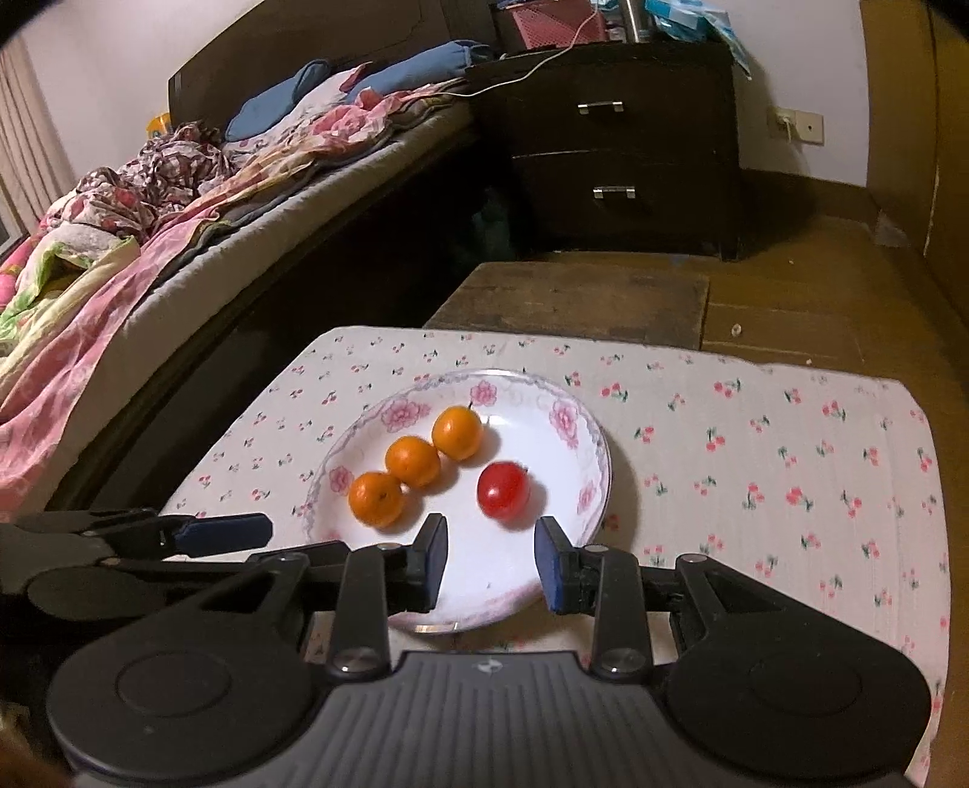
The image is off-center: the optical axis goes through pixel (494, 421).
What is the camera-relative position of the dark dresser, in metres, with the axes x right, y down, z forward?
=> (0.268, -0.589, 0.778)
